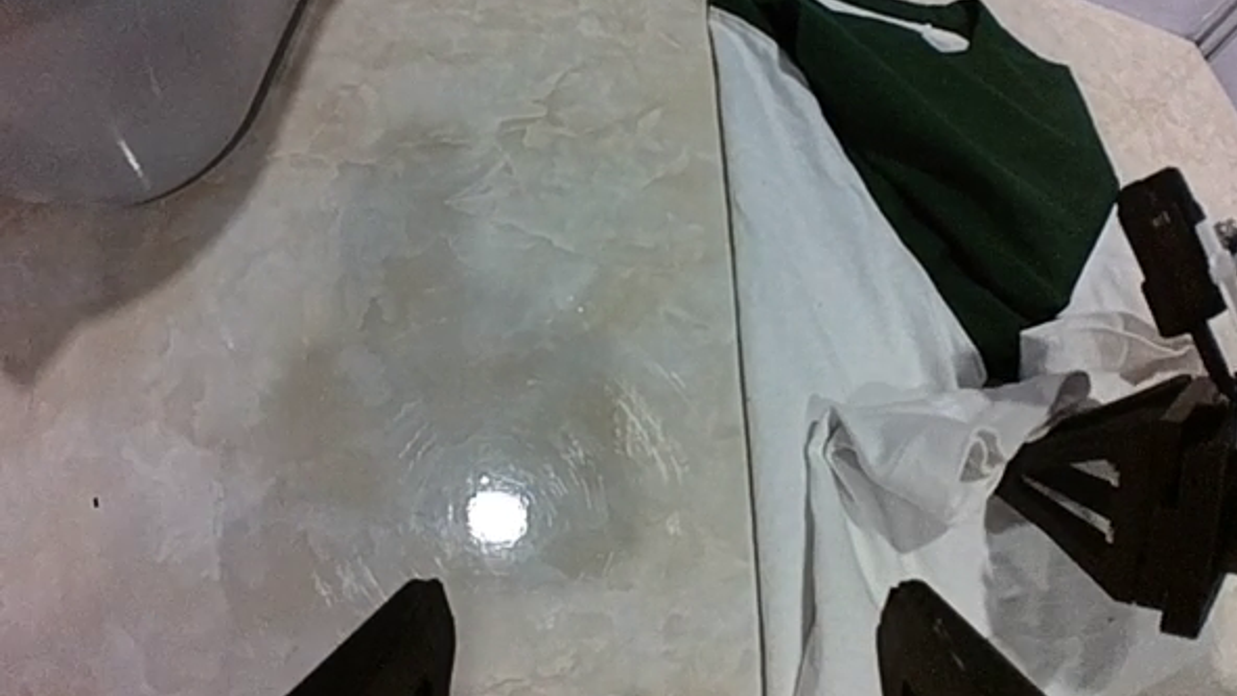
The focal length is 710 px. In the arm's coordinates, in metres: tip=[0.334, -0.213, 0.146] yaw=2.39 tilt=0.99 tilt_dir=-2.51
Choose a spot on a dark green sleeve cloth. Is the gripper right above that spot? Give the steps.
Dark green sleeve cloth: pixel (972, 143)
Spot straight below the gripper: (546, 628)
Gap right in the picture ≈ 0.194 m
Gap up in the picture ≈ 0.222 m
Picture right, in the arm's axes = (cos(yaw), sin(yaw)) = (cos(2.39), sin(2.39)) = (-0.731, 0.683)
Picture up, in the arm's axes = (-sin(yaw), cos(yaw)) = (-0.683, -0.731)
Move = gap right × picture right + gap up × picture up = 0.194 × (-0.731, 0.683) + 0.222 × (-0.683, -0.731) = (-0.293, -0.030) m
New position = tip + move = (0.334, -0.213) + (-0.293, -0.030) = (0.041, -0.243) m
Distance to move = √((-0.293)² + (-0.030)²) = 0.295 m
Lined up (within 0.02 m)? 0.295 ≥ 0.02, so no
